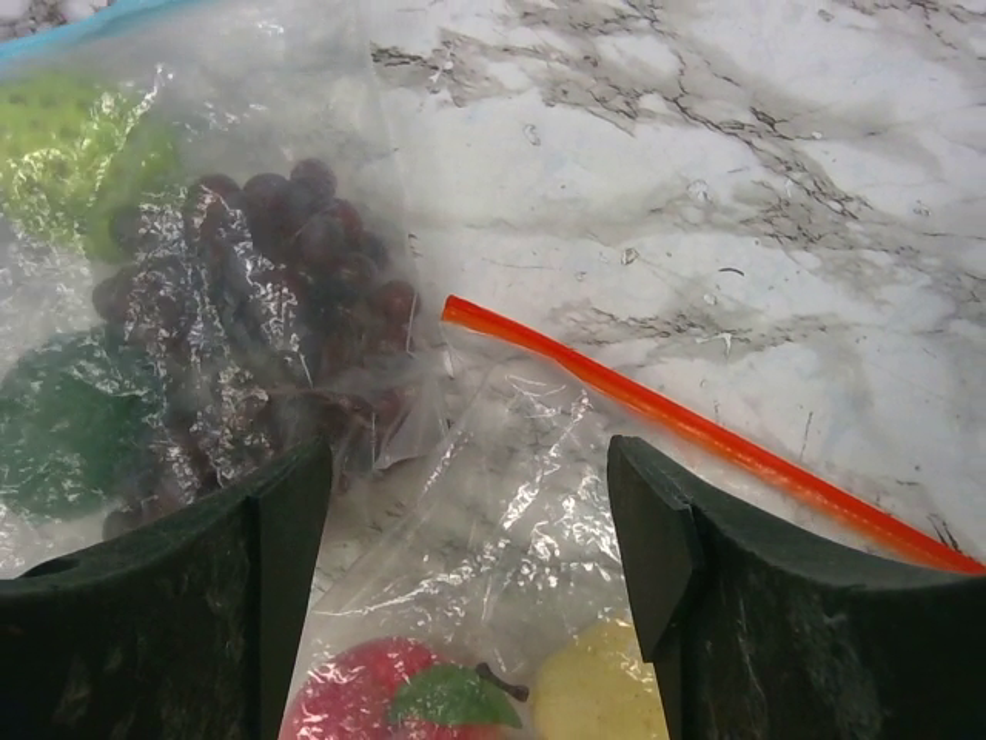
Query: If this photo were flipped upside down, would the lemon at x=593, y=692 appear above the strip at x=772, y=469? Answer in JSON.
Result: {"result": "yes"}
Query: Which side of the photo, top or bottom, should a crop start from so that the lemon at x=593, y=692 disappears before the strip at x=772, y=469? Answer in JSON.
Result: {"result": "bottom"}
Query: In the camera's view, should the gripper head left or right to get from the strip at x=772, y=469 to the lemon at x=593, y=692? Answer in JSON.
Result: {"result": "left"}
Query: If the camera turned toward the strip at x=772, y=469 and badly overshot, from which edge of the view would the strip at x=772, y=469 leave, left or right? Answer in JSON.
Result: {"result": "left"}
